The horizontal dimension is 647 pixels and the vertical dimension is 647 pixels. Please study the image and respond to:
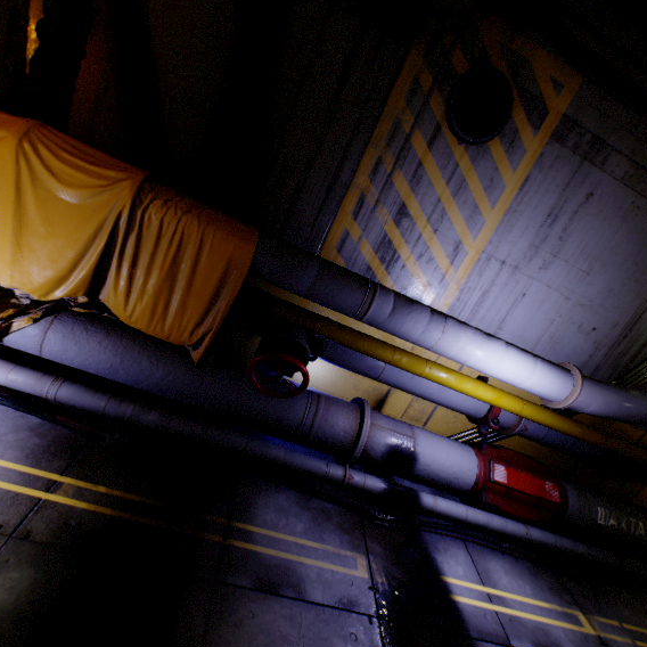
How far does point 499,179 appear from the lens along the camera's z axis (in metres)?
4.82

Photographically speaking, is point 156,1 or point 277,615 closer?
point 277,615

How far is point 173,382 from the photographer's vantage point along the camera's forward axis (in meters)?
4.18

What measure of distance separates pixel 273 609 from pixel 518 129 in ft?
19.1

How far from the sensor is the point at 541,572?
4651 mm

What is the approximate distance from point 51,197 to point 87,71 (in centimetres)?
181

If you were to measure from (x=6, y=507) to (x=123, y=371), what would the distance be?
1.57m

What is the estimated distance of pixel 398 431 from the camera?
483cm

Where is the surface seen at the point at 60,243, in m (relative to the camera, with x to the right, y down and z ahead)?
(-2.51, -0.76, 3.59)

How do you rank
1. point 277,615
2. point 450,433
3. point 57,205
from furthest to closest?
point 450,433 → point 57,205 → point 277,615

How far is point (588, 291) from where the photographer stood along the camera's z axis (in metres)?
5.43

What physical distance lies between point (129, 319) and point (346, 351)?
257 cm

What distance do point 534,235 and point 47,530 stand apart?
6239 mm

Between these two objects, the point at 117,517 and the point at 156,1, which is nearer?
the point at 117,517

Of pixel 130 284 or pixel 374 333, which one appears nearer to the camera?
pixel 130 284

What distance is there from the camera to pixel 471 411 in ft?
17.1

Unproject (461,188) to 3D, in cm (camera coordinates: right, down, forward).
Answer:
(184, -178, 483)

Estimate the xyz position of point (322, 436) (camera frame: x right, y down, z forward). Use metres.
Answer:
(0.00, 1.43, 4.54)

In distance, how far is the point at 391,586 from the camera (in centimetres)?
354

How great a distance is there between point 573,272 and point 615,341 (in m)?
1.51

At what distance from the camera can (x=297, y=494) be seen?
4.11 meters

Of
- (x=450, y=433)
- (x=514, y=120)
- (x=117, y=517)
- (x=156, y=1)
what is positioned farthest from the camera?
(x=450, y=433)

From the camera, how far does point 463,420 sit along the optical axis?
6127 mm
